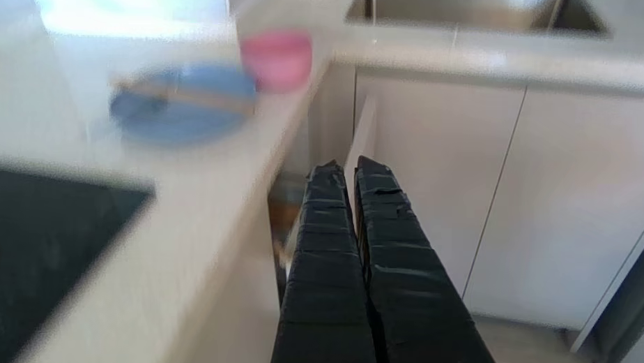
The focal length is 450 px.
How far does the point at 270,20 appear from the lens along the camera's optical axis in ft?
3.09

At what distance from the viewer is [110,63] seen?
77.2 cm

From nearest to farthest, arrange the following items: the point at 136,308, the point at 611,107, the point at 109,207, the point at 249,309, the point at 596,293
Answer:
the point at 136,308, the point at 109,207, the point at 249,309, the point at 611,107, the point at 596,293

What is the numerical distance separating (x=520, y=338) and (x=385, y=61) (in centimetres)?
86.0

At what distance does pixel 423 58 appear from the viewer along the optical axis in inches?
32.63

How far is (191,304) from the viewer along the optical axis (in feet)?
1.23

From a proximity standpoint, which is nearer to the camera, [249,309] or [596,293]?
[249,309]

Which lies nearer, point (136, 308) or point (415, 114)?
point (136, 308)

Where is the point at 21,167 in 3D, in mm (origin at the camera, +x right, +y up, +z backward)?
(-361, 17, -529)

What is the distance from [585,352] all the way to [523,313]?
0.20m

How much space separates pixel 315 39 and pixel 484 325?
0.91 m

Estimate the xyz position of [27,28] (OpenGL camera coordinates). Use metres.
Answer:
(-0.596, 0.309, -0.897)

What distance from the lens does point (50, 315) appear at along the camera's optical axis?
362 mm

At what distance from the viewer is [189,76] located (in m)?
0.69

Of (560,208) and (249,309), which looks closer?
(249,309)

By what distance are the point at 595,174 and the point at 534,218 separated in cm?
15.1

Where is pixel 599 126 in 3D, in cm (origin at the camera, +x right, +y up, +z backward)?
(50.5, 10.1, -84.2)

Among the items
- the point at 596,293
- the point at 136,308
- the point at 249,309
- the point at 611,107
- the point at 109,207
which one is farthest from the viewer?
the point at 596,293

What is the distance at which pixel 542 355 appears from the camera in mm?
1192

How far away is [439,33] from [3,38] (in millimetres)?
832

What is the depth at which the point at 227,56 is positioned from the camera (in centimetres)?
78.9

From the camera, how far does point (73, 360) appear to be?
1.090 feet

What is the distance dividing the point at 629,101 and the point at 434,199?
40.3 cm
